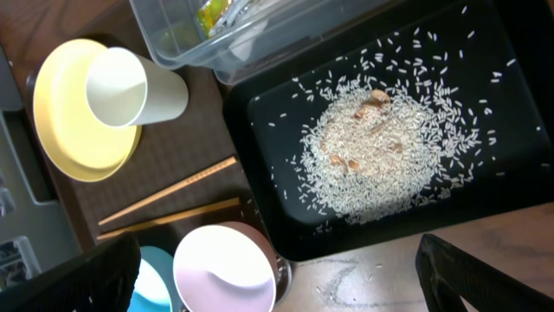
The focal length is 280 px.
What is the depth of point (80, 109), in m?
0.39
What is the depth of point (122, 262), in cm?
8.6
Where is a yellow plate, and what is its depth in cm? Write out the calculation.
Pixel: (89, 148)
Endpoints: (54, 50), (108, 176)
Apparent size = √((108 − 54)² + (176 − 50)²) = 137 px
Actual size ≈ 18.1 cm
Distance = focal length × actual size / apparent size = 280 × 18.1 / 137 = 37.0 cm
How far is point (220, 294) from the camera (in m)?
0.33
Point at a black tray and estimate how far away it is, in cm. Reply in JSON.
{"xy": [512, 25], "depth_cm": 23.2}
